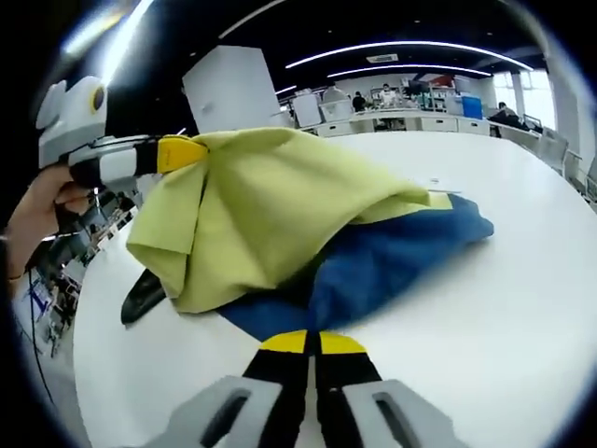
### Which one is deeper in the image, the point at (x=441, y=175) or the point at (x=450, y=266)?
point at (x=441, y=175)

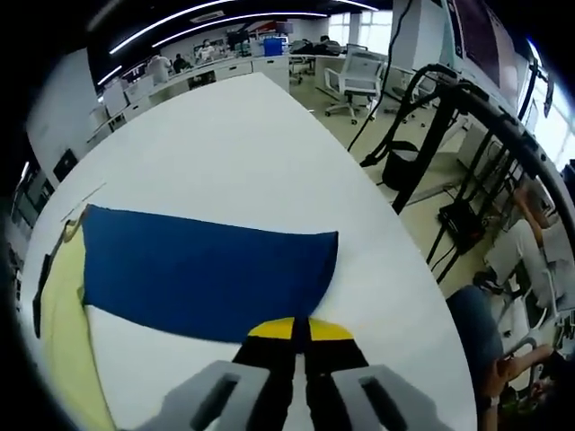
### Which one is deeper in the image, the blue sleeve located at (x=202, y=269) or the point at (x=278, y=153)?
point at (x=278, y=153)

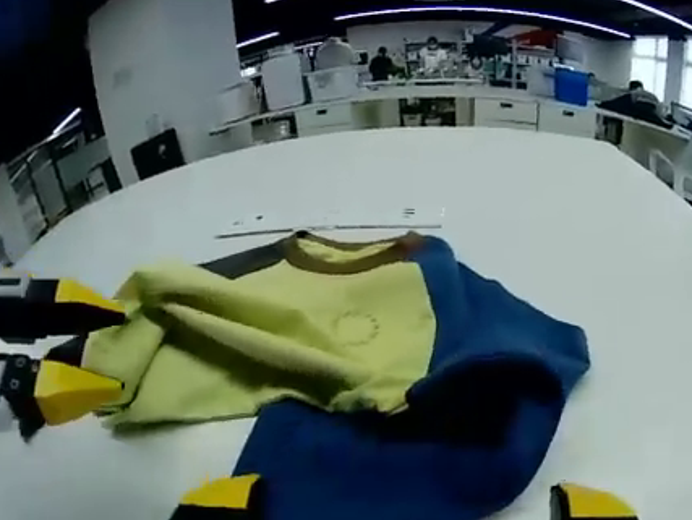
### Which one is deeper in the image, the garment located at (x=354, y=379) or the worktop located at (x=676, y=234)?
worktop

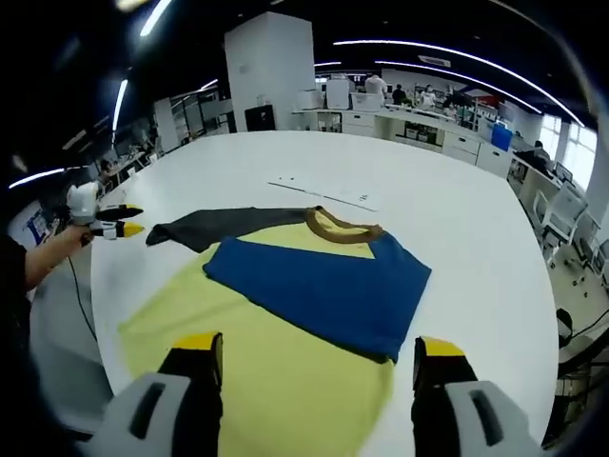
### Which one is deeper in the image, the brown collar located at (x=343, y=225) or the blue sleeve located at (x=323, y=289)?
brown collar

